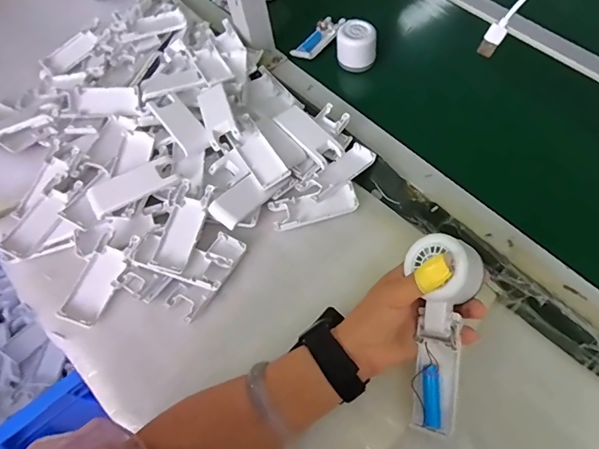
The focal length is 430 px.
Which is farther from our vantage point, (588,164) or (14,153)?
(14,153)

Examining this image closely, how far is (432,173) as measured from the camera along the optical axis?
1.757 feet

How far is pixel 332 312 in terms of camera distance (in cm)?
42.1

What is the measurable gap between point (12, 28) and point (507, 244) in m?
0.86

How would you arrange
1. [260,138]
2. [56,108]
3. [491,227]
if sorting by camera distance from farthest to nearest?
[56,108], [260,138], [491,227]

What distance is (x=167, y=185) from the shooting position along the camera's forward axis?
20.64 inches

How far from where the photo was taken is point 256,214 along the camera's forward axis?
0.53 m

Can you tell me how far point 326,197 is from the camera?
1.699ft

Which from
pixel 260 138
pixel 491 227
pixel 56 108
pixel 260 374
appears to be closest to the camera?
pixel 260 374

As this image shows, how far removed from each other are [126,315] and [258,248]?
153 mm

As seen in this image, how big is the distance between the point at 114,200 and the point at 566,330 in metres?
0.52

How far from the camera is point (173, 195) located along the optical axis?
0.53m

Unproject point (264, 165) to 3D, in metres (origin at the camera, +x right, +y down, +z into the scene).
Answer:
(-0.040, -0.072, 0.531)

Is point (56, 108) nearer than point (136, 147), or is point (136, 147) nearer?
point (136, 147)

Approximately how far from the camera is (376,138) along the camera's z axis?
56.6cm

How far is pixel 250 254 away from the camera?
1.666ft

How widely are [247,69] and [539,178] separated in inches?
16.91

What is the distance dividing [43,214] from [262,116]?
27.9 cm

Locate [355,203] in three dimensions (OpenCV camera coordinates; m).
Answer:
(0.069, -0.026, 0.515)

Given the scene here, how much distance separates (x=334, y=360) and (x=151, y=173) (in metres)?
0.31

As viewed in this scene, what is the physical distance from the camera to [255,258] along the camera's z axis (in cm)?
50.6

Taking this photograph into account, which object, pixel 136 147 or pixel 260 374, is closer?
pixel 260 374

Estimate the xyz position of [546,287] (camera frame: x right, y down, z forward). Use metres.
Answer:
(0.273, 0.070, 0.447)
